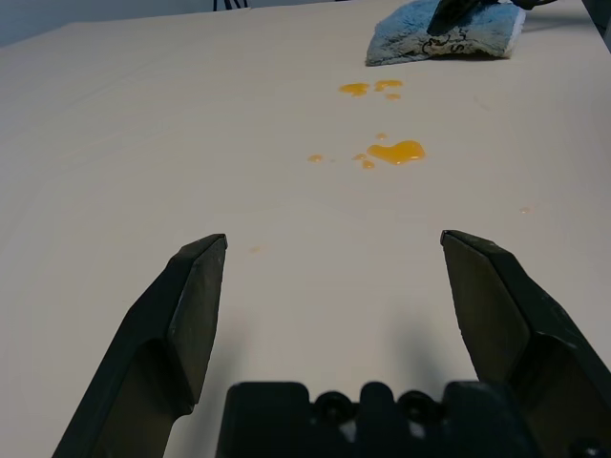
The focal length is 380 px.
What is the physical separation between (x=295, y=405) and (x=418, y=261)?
0.139 metres

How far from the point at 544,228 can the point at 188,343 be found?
0.613 feet

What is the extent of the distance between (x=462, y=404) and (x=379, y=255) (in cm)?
13.5

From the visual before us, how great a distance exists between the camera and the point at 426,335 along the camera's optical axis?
0.154m

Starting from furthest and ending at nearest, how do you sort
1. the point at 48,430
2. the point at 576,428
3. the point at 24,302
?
the point at 24,302, the point at 48,430, the point at 576,428

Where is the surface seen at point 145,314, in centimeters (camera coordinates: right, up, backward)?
(-3.5, -1.8, -8.2)

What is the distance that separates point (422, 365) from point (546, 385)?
7.0 cm

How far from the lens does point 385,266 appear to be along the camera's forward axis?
0.609 ft

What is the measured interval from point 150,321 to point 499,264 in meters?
0.083

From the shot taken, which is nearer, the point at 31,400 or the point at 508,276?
the point at 508,276

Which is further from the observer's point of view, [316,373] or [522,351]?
[316,373]

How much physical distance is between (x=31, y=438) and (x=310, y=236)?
0.145 metres

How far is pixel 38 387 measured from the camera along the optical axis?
153 mm

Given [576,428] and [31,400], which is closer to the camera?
[576,428]

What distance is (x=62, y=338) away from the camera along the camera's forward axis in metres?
0.171

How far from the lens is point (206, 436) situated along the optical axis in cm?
13.1

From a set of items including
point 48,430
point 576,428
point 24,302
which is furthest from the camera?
point 24,302

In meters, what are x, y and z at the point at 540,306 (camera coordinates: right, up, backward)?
(0.050, -0.016, -0.080)

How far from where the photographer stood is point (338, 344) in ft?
0.506

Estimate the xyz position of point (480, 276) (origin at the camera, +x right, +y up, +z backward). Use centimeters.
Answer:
(4.6, -1.2, -9.8)

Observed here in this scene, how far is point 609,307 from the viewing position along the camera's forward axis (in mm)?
154

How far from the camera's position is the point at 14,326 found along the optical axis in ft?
0.588

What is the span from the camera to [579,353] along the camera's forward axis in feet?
0.230
